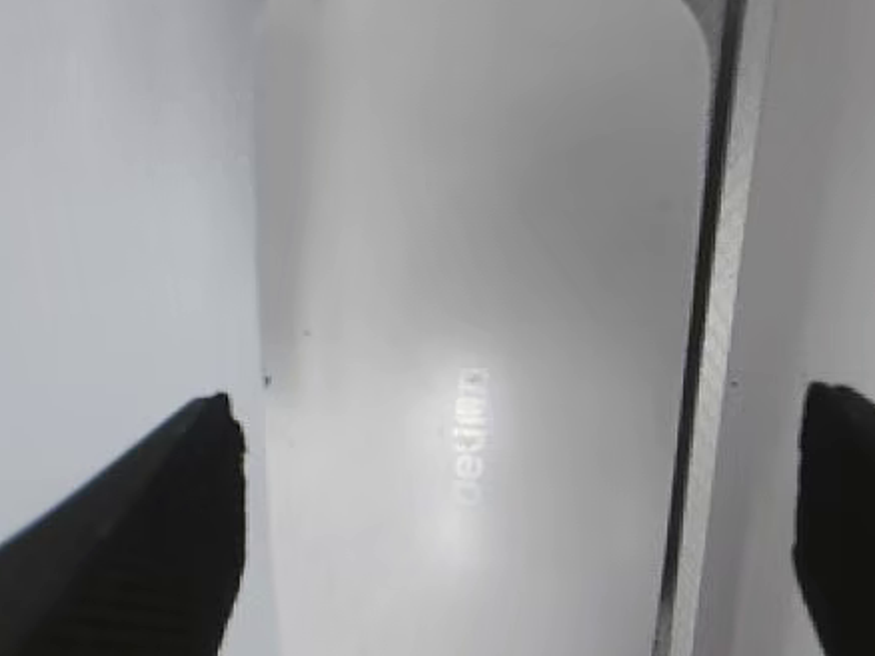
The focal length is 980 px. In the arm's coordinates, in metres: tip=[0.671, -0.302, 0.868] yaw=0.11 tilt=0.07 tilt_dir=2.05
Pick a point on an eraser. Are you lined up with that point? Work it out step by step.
Eraser: at (482, 347)
Going straight down, the gripper lands at: (517, 359)
Gap right in the image ≈ -0.005 m
Gap up in the image ≈ 0.002 m
Image right, in the arm's axes = (cos(yaw), sin(yaw)) = (cos(0.11), sin(0.11)) = (0.994, 0.110)
Image up, in the arm's axes = (-sin(yaw), cos(yaw)) = (-0.110, 0.994)
Move = gap right * image right + gap up * image up = -0.005 * (0.994, 0.110) + 0.002 * (-0.110, 0.994) = (-0.005, 0.001) m
New position = tip + move = (0.671, -0.302) + (-0.005, 0.001) = (0.666, -0.301) m
Length of the move = sqrt((-0.005)^2 + 0.001^2) = 0.005 m
Lined up (within 0.02 m)? 0.005 < 0.02, so yes
